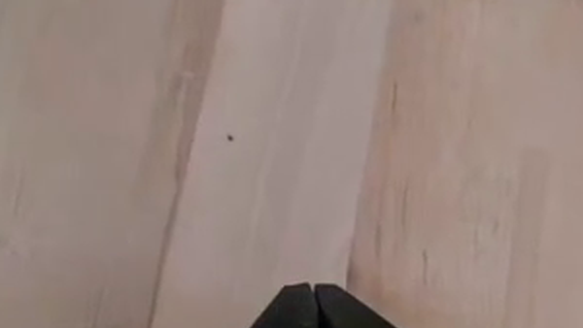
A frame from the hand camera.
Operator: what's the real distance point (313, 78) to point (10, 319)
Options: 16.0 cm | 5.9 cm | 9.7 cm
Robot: 9.7 cm
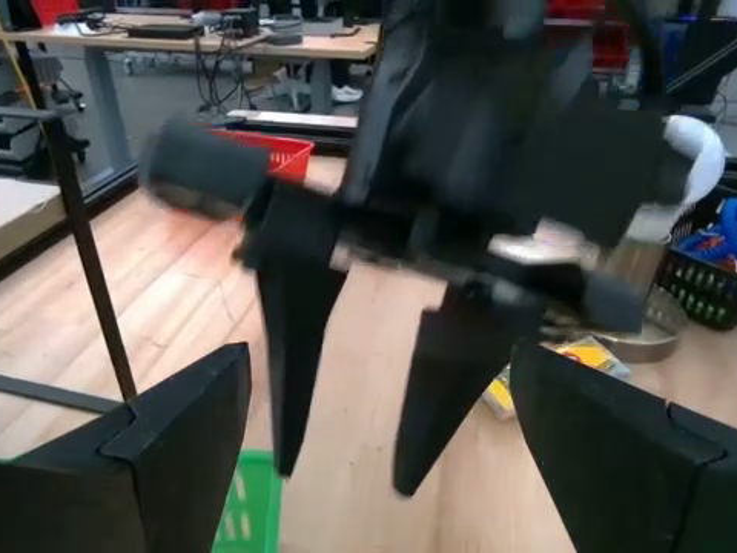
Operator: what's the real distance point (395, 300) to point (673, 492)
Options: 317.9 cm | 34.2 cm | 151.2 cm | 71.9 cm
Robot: 34.2 cm
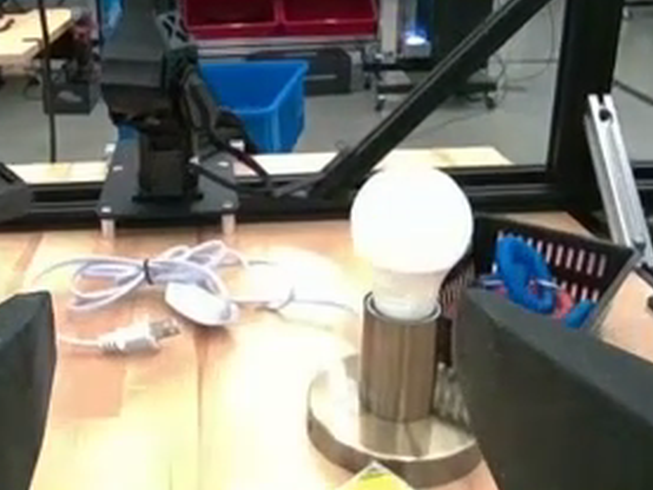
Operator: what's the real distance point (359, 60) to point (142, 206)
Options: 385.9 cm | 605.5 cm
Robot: 385.9 cm
